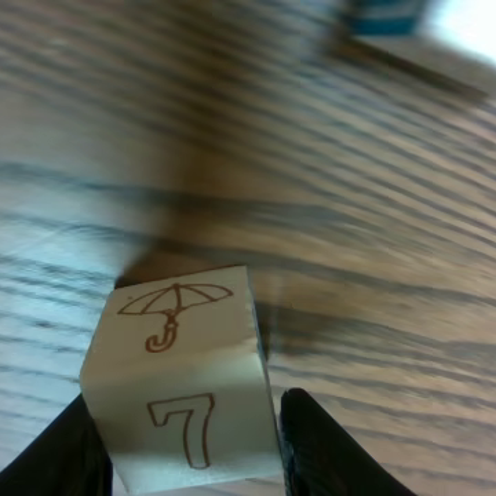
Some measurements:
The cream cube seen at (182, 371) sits 0.026 meters from the gripper's fingertips.
